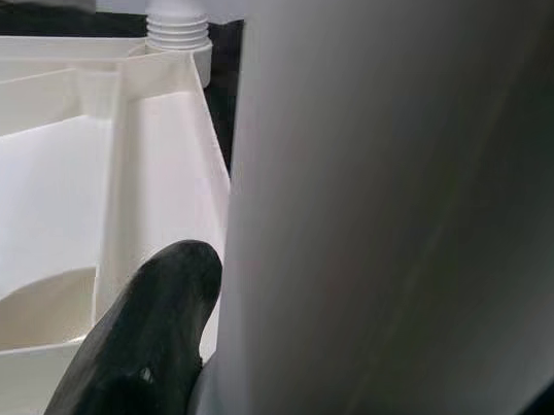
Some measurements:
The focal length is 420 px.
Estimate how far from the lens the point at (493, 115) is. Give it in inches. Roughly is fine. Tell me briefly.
The camera is 2 inches from the point at (493, 115).

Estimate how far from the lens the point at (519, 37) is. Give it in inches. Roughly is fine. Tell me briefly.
The camera is 2 inches from the point at (519, 37).

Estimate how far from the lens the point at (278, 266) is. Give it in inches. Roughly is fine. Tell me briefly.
The camera is 2 inches from the point at (278, 266).

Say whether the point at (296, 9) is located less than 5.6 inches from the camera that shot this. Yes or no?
yes

